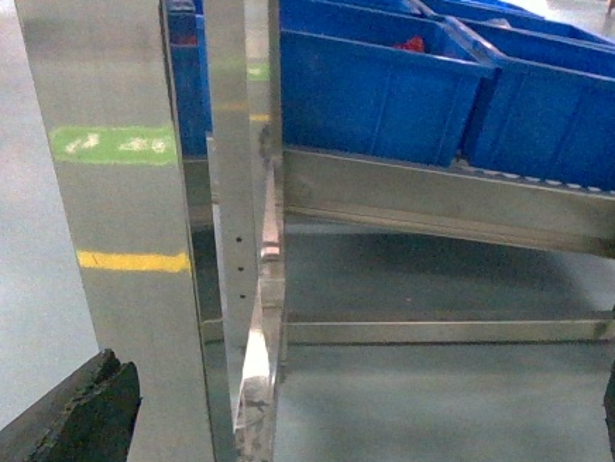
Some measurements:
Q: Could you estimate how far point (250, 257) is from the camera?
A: It's 0.639 meters away.
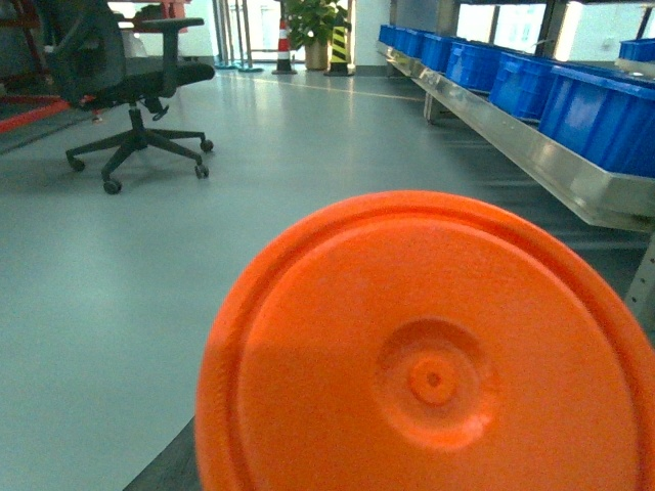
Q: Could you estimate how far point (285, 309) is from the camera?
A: It's 0.084 meters away.
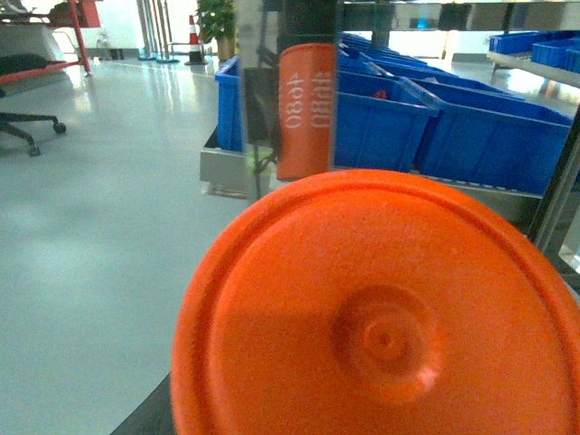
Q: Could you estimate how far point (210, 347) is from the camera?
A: It's 0.080 meters away.
